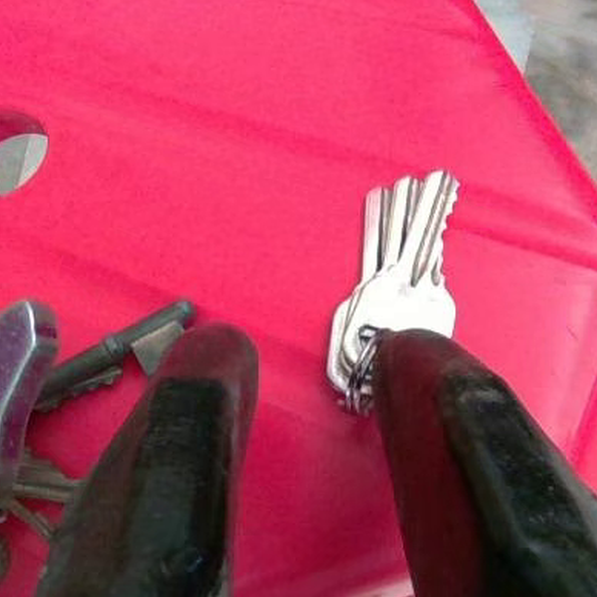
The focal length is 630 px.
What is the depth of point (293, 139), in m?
0.146
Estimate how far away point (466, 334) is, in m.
0.122
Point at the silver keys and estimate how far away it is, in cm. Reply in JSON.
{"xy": [397, 290], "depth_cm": 12.2}
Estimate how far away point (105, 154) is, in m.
0.154
